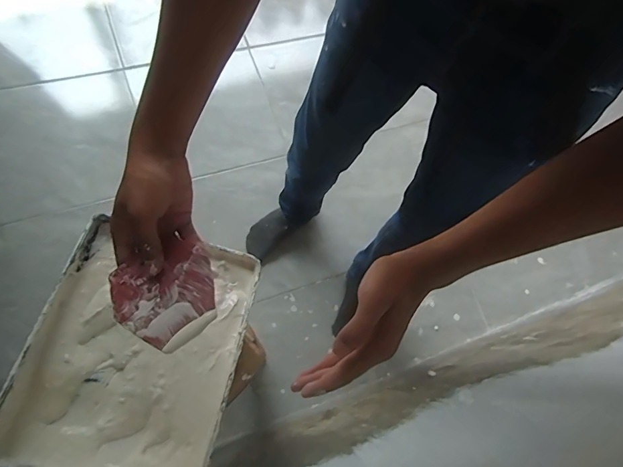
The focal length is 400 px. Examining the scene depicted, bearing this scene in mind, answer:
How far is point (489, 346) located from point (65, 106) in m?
1.30

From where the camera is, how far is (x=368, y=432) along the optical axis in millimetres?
706

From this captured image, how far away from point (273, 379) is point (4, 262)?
71.4cm

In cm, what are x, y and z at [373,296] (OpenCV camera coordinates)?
(5.2, 5.3, 33.9)

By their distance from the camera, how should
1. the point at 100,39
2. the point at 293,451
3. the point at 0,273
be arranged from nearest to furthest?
1. the point at 293,451
2. the point at 0,273
3. the point at 100,39

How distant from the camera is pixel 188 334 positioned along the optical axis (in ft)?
1.16

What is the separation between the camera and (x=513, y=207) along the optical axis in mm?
332

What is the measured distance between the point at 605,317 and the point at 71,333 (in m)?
1.05

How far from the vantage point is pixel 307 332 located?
1.08 meters

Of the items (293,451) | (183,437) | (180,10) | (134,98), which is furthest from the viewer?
(134,98)

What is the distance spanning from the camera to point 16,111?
1047mm

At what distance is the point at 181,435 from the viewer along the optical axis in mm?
554

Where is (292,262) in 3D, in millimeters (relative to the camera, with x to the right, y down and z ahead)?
(-56, 82, 1129)

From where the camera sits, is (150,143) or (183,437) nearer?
(150,143)

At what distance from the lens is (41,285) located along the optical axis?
940mm

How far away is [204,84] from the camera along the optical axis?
38.3 cm

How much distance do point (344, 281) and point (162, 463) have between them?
685 millimetres

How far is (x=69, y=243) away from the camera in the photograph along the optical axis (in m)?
0.98

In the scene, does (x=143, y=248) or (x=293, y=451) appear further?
(x=293, y=451)

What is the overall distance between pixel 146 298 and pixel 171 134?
0.16m

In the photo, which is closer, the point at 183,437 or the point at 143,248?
the point at 143,248

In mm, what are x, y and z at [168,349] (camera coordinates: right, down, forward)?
(-127, 104, 352)

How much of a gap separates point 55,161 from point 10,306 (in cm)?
38.8
